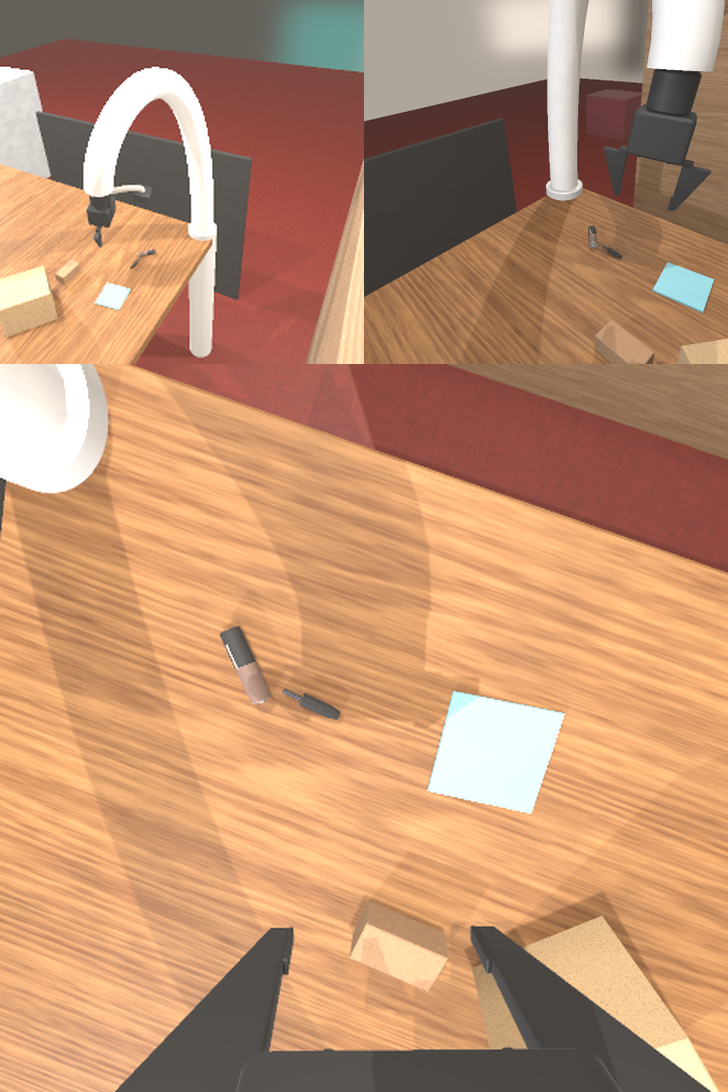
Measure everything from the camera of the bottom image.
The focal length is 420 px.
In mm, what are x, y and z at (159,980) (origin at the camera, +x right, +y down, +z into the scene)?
(-179, 219, 354)

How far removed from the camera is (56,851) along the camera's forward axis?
33.1 cm

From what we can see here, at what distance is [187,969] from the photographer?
34.8 centimetres

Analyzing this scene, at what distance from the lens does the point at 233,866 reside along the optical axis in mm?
321

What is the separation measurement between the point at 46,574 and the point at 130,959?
1.028 ft

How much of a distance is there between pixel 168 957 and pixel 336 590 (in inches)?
12.92

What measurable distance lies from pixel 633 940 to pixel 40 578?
0.487 metres

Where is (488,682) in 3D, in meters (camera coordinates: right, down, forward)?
(0.079, -0.029, 0.275)

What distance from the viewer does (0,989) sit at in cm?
37.1

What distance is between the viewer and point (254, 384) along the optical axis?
792 mm

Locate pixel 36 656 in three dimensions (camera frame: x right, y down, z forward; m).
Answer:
(-0.237, -0.051, 0.293)

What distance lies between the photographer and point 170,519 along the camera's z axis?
0.265 m

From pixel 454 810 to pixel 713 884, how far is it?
0.179m

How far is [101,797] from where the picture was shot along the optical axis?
31.6 cm

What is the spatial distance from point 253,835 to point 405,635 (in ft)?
0.603

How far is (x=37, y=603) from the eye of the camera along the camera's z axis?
0.932ft

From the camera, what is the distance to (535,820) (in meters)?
0.295
